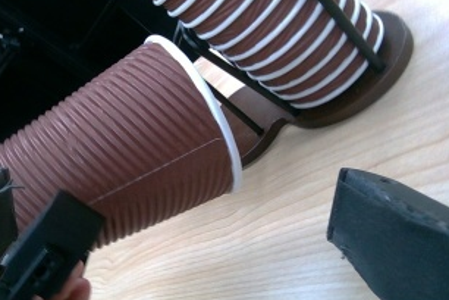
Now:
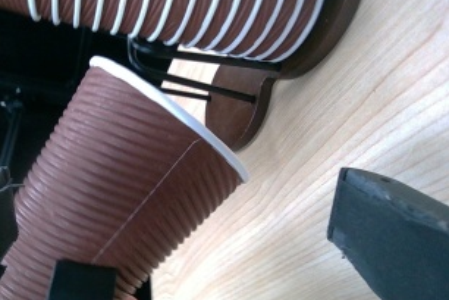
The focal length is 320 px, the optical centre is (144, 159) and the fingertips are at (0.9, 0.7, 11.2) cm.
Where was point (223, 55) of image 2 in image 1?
[255, 80]
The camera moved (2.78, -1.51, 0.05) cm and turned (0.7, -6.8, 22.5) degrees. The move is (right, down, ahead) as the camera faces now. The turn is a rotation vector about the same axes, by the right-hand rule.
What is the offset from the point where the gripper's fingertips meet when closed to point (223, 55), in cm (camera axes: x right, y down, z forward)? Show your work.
In image 1: (255, 80)
Lens distortion: small
With the camera's turn undone = (255, 80) rotated by (-0.7, 6.8, -22.5) degrees = (258, 35)
Shift in x = 258 - 223 = 35 px
Pixels from centre = 258 - 144 = 114 px
Depth = (focal length · move right - pixels from centre · move ahead) / shift = (320 · 2.78 - 114 · 0.05) / 35 = (889.6 - 5.7) / 35 = 883.9 / 35 = 25.3 cm
Right of the camera = (x - centre x) · depth / focal length = (223 - 144) · 25.3 / 320 = 6.2 cm
Down from the camera = (y - centre y) · depth / focal length = (55 - 159) · 25.3 / 320 = -8.2 cm
Offset = (right, down, depth) - fingertips = (6.2, -8.2, 25.3) - (0.9, 0.7, 11.2) = (5.3, -8.9, 14.1) cm
Between the fingers? no
